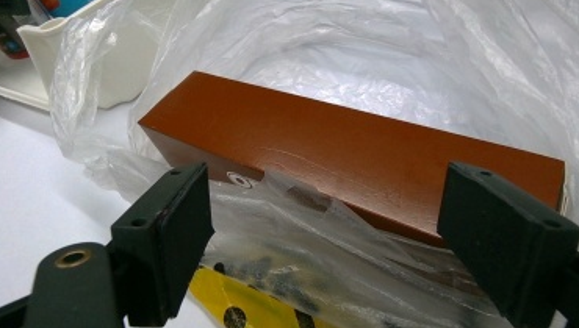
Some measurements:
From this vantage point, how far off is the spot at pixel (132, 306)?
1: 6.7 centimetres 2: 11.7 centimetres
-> 1
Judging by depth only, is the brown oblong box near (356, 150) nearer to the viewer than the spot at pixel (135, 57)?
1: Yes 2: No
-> 1
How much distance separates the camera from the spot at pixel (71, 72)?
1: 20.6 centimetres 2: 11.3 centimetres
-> 1
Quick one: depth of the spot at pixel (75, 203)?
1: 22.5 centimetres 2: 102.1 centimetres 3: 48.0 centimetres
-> 1
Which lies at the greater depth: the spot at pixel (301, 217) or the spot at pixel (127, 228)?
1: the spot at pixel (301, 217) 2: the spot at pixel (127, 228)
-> 1
